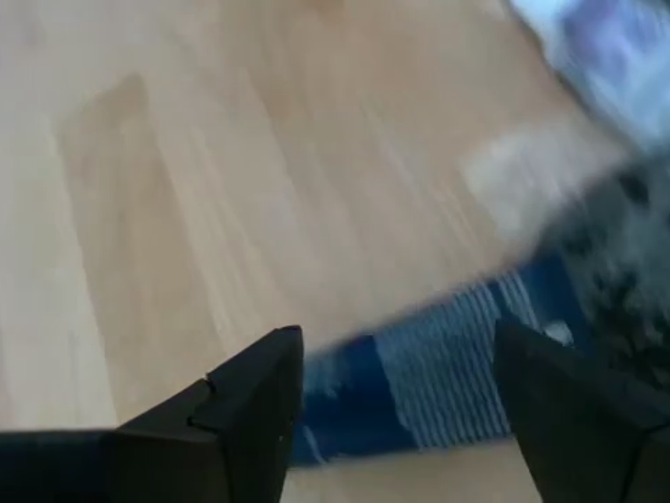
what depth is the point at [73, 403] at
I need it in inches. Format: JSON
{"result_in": 6.8}

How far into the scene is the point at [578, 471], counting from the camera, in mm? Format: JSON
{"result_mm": 70}

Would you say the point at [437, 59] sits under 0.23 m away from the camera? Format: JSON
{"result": true}

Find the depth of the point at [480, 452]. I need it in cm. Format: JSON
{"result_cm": 12.8}

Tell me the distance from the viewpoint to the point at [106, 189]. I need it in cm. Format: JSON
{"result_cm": 19.6}

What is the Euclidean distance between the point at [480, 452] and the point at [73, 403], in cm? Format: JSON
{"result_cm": 14.9}

